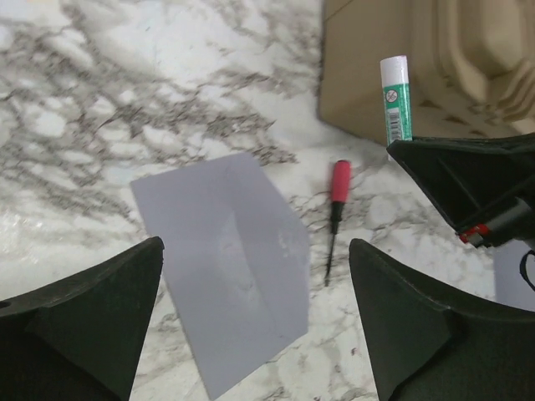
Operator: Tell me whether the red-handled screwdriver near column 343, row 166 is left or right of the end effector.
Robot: right
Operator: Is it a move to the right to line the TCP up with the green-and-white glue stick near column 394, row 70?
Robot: yes
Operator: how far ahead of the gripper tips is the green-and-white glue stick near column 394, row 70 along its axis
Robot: 16.4 centimetres
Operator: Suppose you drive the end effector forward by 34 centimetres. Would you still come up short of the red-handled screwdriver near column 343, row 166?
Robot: no
